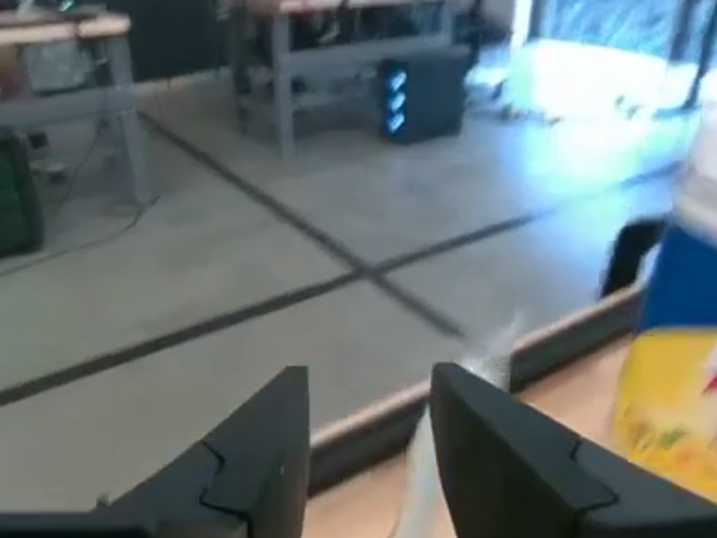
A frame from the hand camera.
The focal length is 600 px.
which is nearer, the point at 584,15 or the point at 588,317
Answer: The point at 588,317.
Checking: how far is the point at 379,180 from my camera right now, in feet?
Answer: Around 10.8 feet.
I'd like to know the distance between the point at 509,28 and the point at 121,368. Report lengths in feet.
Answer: Around 15.2 feet.
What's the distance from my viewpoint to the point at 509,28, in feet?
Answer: Around 17.2 feet.
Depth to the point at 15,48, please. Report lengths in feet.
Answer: Around 8.4 feet.
